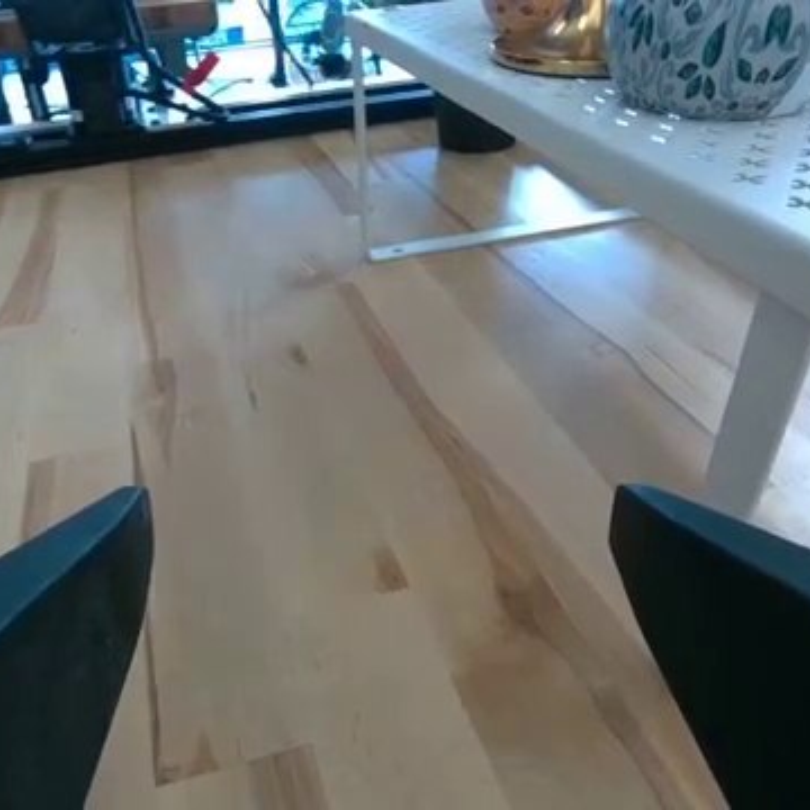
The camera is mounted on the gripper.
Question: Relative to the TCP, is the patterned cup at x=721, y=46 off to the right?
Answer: yes

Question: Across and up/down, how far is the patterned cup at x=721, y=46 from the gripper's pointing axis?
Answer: Move the gripper 0.084 m right and 0.076 m up.

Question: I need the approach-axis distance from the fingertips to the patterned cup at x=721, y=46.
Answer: The patterned cup at x=721, y=46: 0.101 m.

